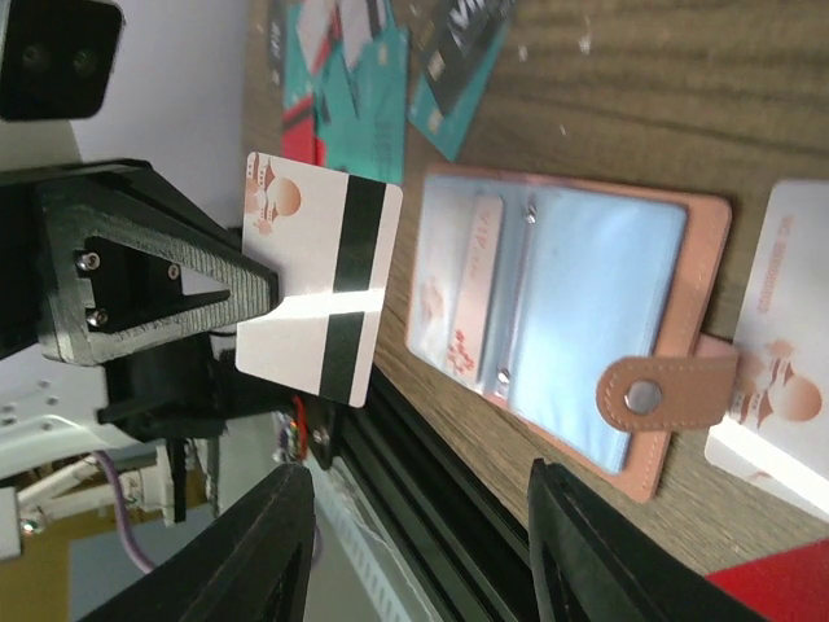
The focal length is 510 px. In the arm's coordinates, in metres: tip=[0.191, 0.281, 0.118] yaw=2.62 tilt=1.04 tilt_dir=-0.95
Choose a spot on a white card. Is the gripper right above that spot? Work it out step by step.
White card: pixel (320, 226)
Going straight down, the gripper lands at: (665, 425)
Offset right in the picture ~ -0.085 m
Offset up in the picture ~ 0.057 m
Picture right, in the arm's axes = (cos(yaw), sin(yaw)) = (cos(2.62), sin(2.62)) = (-0.867, 0.498)
Picture up, in the arm's axes = (-sin(yaw), cos(yaw)) = (-0.498, -0.867)
Move = offset right * picture right + offset up * picture up = -0.085 * (-0.867, 0.498) + 0.057 * (-0.498, -0.867) = (0.045, -0.092) m
New position = tip + move = (0.191, 0.281) + (0.045, -0.092) = (0.236, 0.189) m
Length of the move = sqrt(0.045**2 + (-0.092)**2) = 0.102 m
Lined up (within 0.02 m)? 0.102 >= 0.02, so no
